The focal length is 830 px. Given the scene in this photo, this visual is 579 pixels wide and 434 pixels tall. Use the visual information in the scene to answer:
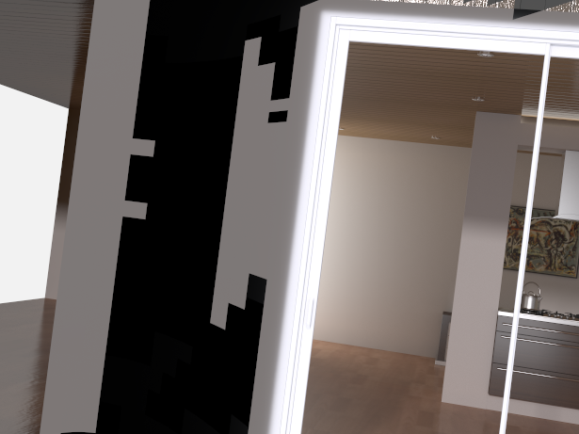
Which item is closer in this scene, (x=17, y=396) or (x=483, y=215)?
(x=17, y=396)

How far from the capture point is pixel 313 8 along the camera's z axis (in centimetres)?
458

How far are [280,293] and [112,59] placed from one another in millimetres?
1661

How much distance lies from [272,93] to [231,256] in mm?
929

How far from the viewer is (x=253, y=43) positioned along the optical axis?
463 centimetres

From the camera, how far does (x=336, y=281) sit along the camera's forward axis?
430 inches

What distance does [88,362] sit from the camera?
15.6ft

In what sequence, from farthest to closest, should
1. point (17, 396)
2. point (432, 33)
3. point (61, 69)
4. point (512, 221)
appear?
1. point (512, 221)
2. point (61, 69)
3. point (17, 396)
4. point (432, 33)

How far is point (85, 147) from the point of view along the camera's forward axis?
4.81 m

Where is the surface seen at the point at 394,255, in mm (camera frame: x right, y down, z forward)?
(1355, 496, 10795)

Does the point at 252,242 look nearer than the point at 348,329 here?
Yes

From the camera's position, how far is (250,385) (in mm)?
4571

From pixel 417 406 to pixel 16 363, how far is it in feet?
11.4

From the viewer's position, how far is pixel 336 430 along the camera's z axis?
6.10 meters

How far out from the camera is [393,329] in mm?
10767

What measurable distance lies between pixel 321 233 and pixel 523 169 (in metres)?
6.61

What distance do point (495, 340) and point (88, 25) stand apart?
4444 mm

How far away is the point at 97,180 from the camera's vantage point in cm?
479

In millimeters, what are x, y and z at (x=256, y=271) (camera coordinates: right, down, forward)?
(-182, 300, 4589)

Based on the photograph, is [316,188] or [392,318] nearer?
[316,188]

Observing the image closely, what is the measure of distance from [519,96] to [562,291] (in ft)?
14.2

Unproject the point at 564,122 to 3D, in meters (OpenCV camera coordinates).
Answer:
(2.49, -0.85, 7.65)

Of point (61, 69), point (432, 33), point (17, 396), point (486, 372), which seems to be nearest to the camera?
point (432, 33)
